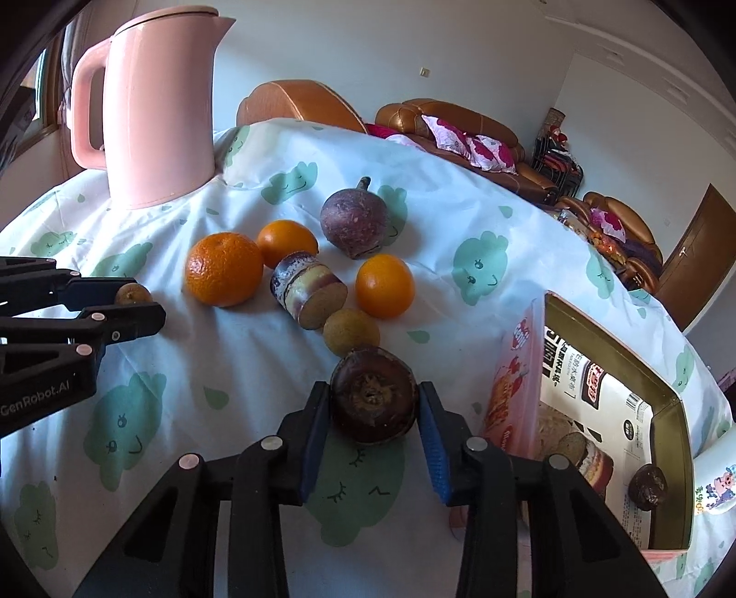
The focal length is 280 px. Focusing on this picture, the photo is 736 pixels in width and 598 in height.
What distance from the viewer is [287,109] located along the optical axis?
2.867ft

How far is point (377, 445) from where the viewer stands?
0.396 feet

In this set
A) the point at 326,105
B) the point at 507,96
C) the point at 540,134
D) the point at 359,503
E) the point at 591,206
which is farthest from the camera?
the point at 540,134

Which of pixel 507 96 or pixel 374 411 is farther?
pixel 507 96

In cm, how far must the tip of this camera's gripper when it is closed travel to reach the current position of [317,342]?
4.4

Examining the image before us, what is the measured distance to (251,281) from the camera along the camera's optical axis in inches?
5.73

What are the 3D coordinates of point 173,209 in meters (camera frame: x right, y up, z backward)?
(-0.189, 0.103, -0.207)

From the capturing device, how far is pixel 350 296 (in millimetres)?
180

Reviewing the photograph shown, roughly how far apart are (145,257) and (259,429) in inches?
6.14

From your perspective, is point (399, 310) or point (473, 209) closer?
point (399, 310)

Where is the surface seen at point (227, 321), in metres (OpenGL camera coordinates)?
(-0.081, -0.002, -0.145)

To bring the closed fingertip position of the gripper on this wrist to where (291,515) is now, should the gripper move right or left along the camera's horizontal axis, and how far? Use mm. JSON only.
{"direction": "left", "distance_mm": 33}

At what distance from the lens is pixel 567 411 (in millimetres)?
154

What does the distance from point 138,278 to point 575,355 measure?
0.325 m

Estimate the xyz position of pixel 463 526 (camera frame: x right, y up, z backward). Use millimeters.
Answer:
(40, -90, -93)

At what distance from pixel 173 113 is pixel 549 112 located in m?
4.796

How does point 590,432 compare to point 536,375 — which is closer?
point 536,375

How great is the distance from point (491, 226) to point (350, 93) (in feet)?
7.930

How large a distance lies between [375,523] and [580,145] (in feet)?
15.386

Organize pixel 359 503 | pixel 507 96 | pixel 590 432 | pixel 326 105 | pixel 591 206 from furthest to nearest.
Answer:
pixel 591 206
pixel 507 96
pixel 326 105
pixel 590 432
pixel 359 503

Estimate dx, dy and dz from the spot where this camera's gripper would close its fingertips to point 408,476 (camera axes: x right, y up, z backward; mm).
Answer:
(16, -36, 16)

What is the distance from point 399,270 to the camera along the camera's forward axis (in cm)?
16.3

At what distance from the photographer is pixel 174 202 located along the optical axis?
0.217m

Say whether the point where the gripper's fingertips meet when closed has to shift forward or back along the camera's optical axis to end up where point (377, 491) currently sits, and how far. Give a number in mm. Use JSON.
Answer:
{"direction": "back", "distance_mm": 24}

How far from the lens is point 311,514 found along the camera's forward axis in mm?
91

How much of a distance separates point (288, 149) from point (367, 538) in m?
0.315

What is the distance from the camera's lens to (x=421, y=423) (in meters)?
0.109
